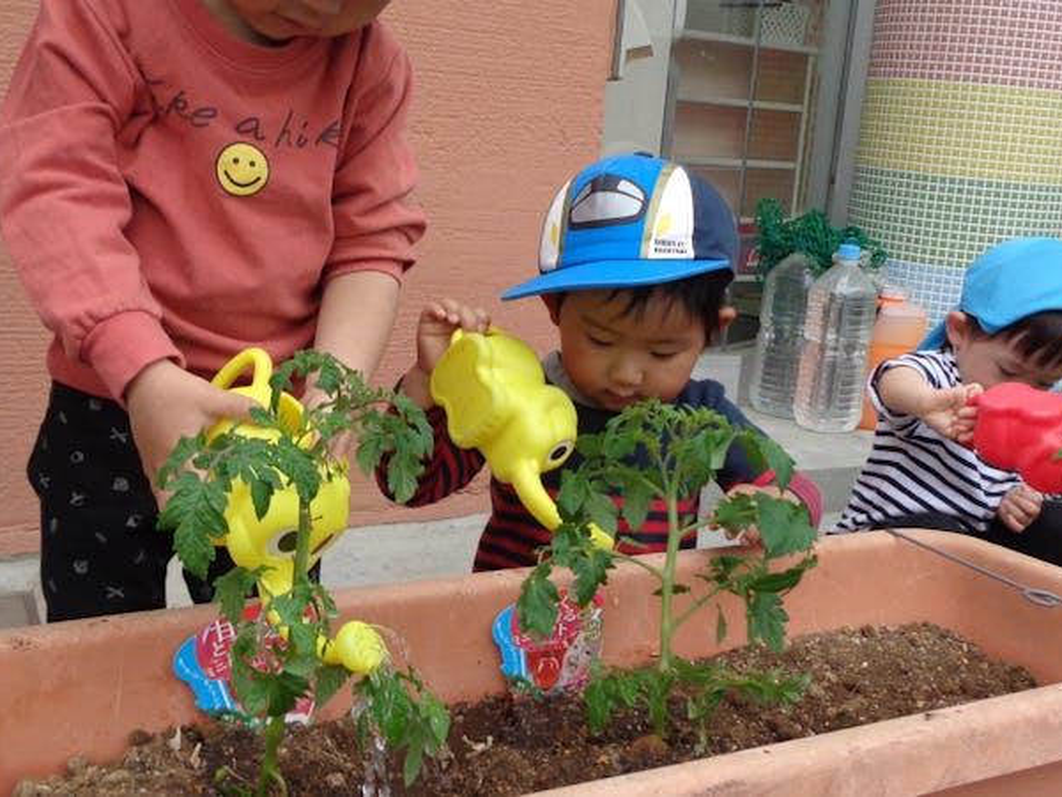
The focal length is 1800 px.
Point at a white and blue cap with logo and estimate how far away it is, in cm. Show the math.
Position in the image: (631, 229)
Edge pixels: (503, 294), (728, 208)
Size in the image = √((728 - 503)² + (294 - 208)²) = 241 px
Actual size ≈ 20.5 cm
Depth = focal length × actual size / size in the image = 1800 × 20.5 / 241 = 153.1 cm
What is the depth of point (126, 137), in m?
1.418
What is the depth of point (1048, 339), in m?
1.864
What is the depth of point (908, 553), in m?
1.581
